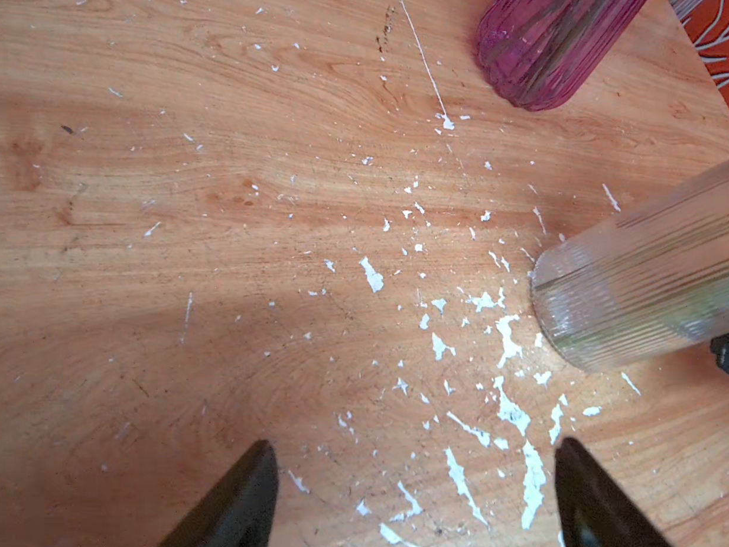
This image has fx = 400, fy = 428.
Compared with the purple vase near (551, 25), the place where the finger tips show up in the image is lower.
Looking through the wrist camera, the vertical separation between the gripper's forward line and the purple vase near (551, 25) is 0.083 meters up.
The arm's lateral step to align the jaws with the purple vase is 0.109 meters right.
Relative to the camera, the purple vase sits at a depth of 0.302 meters.
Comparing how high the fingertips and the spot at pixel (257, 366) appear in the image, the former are lower.
